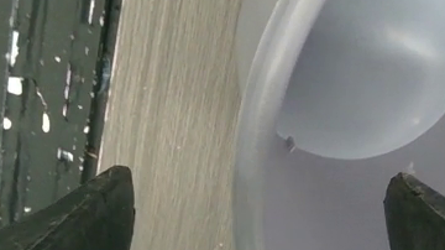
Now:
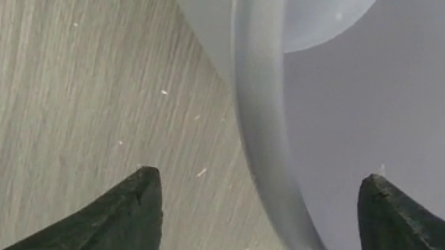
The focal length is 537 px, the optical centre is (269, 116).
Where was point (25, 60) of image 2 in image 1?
[139, 178]
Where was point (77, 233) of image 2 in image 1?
on the gripper
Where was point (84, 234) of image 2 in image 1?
on the gripper
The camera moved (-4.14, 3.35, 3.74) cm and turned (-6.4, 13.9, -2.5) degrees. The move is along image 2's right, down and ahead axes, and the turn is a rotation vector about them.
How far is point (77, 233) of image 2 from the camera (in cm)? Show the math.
In image 1: it moves with the camera, so can't triangulate
Depth ≈ 9.6 cm
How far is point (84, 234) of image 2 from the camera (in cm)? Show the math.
In image 1: it moves with the camera, so can't triangulate
Depth ≈ 9.5 cm
